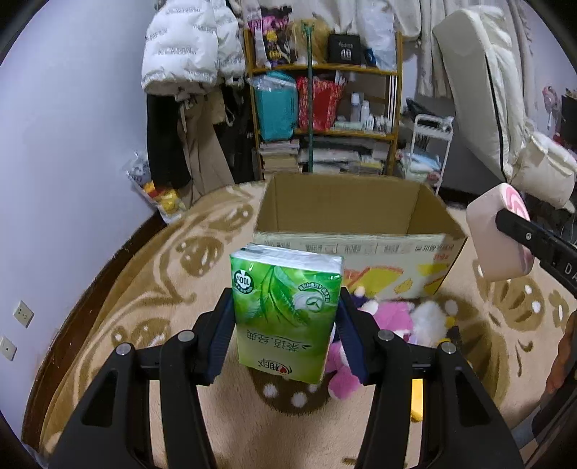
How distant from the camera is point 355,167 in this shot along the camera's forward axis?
1.052 meters

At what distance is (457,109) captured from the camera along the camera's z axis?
0.721 m

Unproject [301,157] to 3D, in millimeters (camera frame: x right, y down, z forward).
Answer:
(80, -384, 1053)

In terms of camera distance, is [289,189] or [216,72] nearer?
[289,189]

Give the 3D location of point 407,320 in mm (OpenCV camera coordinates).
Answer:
(120, 84, 185)

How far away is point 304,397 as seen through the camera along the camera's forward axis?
192 mm

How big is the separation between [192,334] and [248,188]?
20.82 inches

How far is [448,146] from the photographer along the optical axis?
2.338ft

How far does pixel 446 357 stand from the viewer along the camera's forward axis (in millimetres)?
56

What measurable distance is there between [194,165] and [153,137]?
0.262 metres

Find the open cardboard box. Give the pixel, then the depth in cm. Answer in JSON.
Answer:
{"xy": [346, 213], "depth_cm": 34.8}

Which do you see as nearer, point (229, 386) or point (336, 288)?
point (336, 288)

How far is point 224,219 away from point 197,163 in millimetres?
706

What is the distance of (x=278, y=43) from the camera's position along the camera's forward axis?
714 mm

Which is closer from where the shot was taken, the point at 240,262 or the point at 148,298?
the point at 240,262

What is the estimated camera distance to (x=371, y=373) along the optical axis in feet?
0.198

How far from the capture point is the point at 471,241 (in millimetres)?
350

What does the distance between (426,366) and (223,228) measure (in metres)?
0.412

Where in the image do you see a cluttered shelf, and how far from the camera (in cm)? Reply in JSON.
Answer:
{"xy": [325, 108], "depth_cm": 87.6}
